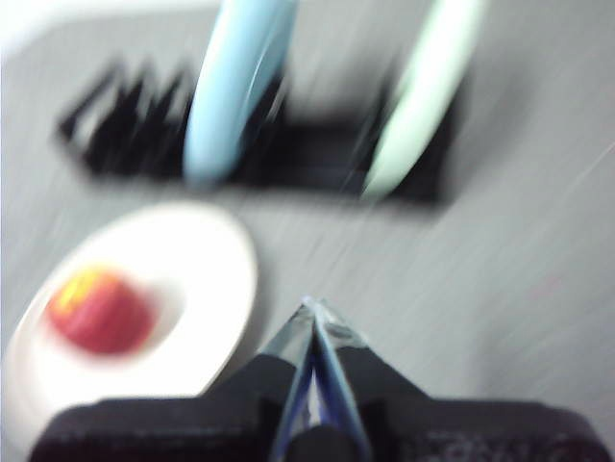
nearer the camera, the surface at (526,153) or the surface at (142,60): The surface at (526,153).
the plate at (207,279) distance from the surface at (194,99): 0.149 m.
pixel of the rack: (307,155)
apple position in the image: (101,310)
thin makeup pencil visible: No.
